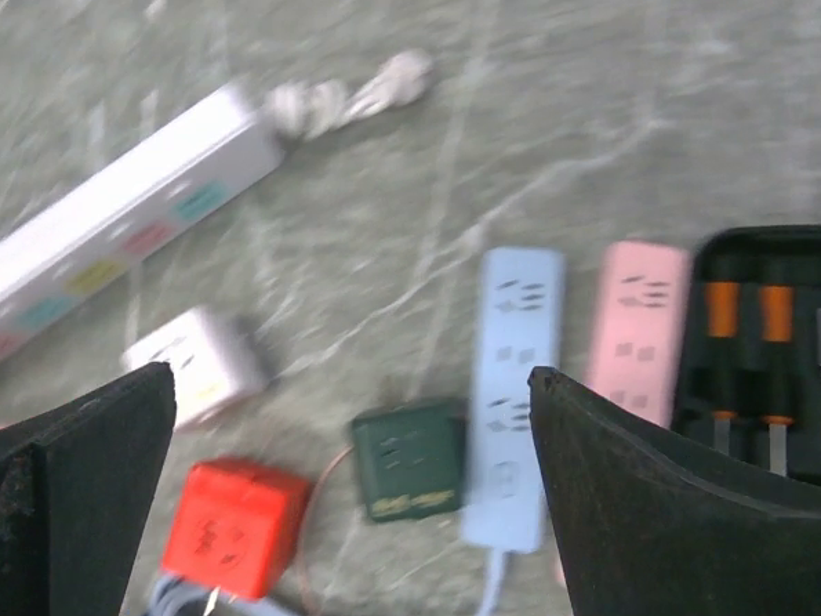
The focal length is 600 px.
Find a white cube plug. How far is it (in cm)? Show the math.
Position in the image: (199, 363)
Endpoints: (170, 320), (223, 409)
Size in the image = sqrt((223 - 170)^2 + (409 - 320)^2) = 104 px
Real size ≈ 6.0 cm
Distance = focal length * real size / size in the image = 600 * 6.0 / 104 = 34.6 cm
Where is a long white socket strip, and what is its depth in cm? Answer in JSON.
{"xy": [53, 271], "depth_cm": 34.8}
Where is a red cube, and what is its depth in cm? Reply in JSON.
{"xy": [239, 528], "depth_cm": 32.3}
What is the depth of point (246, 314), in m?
0.402
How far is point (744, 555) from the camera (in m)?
0.062
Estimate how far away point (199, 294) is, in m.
0.408
